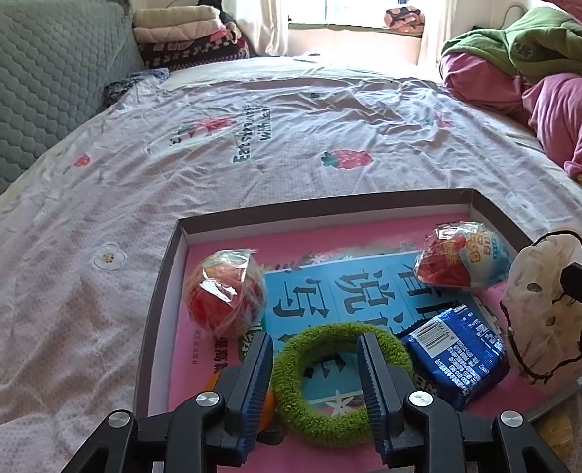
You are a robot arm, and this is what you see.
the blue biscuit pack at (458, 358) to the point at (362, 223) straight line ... 16.8 centimeters
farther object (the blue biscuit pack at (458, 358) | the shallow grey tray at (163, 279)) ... the shallow grey tray
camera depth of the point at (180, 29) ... 134.9 centimeters
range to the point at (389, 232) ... 27.2 centimeters
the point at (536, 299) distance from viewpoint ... 13.0 centimeters
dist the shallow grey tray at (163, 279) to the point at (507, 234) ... 30.0 centimeters
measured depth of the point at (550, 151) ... 47.8 centimeters
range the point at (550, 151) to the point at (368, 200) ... 56.4 centimeters
